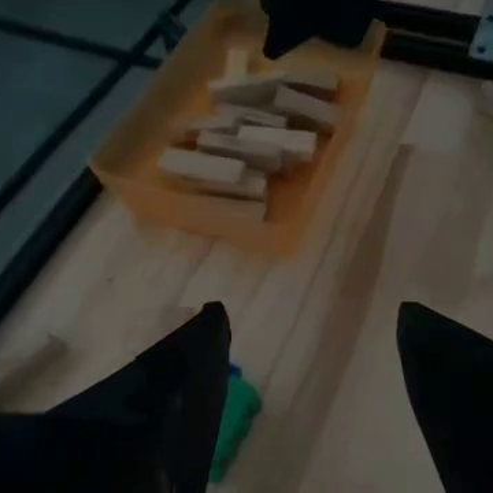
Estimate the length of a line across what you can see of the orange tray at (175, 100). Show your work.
Physical span ≈ 19.0 cm
Edges: (152, 80), (340, 151)
Span in the image = √((340 - 152)² + (151 - 80)²) = 201 px
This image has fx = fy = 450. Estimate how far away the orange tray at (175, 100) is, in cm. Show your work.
Distance from the camera = focal length × physical span / span in the image = 450 × 19.0 / 201 = 42.5 cm
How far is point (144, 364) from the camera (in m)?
0.07
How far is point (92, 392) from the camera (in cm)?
6.4
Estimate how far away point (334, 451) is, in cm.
29.8
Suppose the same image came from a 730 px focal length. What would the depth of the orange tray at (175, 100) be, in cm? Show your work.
Distance from the camera = focal length × physical span / span in the image = 730 × 19.0 / 201 = 69.0 cm
